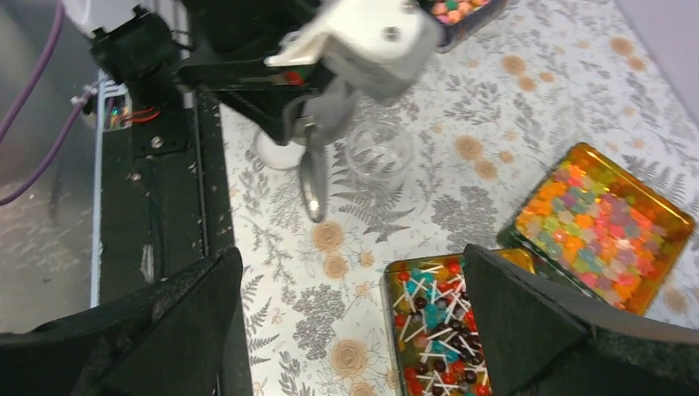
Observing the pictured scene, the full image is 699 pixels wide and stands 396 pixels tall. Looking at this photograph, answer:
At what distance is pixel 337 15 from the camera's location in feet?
0.537

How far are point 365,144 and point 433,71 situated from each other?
6.89 inches

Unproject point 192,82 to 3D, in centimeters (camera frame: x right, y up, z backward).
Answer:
(-9.7, 7.1, -24.4)

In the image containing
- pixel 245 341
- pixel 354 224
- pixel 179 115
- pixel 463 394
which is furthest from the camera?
pixel 179 115

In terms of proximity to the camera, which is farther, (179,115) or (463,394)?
(179,115)

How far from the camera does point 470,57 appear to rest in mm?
629

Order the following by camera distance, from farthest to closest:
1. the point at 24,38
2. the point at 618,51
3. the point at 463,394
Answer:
the point at 618,51 → the point at 24,38 → the point at 463,394

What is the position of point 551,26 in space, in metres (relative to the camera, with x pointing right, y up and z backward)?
(0.345, 0.293, -0.667)

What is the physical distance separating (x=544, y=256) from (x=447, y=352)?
15.7 cm

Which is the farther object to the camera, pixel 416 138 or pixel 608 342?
pixel 416 138

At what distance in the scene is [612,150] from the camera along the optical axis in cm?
56.8

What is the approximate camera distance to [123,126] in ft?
1.789

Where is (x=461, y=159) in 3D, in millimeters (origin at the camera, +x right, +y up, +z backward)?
(158, 53, -550)

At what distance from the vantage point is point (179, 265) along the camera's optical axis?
1.549 feet

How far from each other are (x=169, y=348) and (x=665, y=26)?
820mm

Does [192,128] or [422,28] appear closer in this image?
[422,28]

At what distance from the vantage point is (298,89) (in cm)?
20.9

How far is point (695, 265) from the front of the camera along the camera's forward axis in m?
0.502

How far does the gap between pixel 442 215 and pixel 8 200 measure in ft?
1.664

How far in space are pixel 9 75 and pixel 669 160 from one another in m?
0.971

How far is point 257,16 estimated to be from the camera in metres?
0.204

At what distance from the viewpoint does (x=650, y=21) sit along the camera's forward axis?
0.643 metres

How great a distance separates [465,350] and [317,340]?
0.167 m
